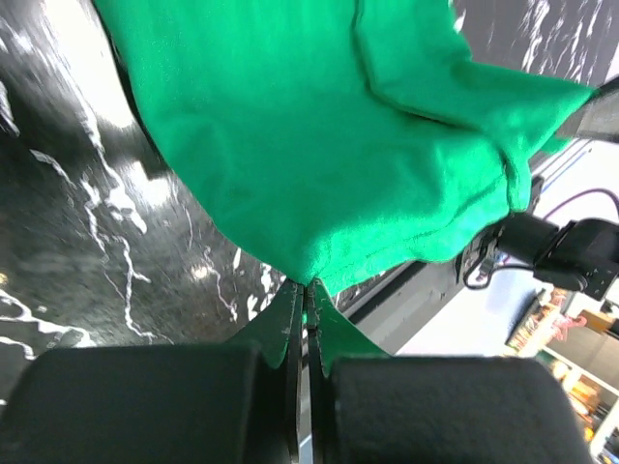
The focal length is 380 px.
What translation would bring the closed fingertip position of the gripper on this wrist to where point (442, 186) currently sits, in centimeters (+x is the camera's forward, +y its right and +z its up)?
(2.1, 6.1, 4.2)

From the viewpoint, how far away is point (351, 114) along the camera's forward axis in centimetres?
20.7

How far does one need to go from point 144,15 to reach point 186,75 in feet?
0.090

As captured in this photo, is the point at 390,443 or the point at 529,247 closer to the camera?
the point at 390,443

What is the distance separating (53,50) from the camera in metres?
0.138

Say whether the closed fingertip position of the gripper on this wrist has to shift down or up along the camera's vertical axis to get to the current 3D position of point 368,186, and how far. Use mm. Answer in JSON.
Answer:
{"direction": "up", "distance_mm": 41}

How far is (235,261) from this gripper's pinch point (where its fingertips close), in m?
0.105

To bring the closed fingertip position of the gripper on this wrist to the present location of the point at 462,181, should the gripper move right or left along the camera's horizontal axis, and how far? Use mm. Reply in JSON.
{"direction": "right", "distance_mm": 74}

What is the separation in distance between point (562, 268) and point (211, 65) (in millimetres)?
450

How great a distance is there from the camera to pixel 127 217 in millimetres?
184

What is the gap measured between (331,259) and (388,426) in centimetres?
10.8

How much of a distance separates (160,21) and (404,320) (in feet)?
1.313

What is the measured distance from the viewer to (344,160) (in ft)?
0.594

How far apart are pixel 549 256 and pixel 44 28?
1.688 feet

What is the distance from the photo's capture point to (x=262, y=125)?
0.189m

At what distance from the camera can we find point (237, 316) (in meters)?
0.268

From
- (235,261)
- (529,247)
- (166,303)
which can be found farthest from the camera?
(529,247)

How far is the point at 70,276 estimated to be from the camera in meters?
0.179

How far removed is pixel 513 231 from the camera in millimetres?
488

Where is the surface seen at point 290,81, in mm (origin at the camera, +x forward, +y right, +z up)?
(201, -11, 82)

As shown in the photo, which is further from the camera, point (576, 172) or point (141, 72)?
point (576, 172)

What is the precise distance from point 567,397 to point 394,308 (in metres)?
0.408

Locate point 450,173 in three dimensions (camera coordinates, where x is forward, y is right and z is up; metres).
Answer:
(0.176, 0.065, 0.029)

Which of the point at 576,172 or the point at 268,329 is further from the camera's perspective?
the point at 576,172

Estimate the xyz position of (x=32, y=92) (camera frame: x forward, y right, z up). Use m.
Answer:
(0.140, -0.104, 0.054)

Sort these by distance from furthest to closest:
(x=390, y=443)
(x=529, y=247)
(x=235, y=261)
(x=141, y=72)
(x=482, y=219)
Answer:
1. (x=529, y=247)
2. (x=235, y=261)
3. (x=482, y=219)
4. (x=141, y=72)
5. (x=390, y=443)

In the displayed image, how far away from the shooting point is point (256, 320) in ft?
0.316
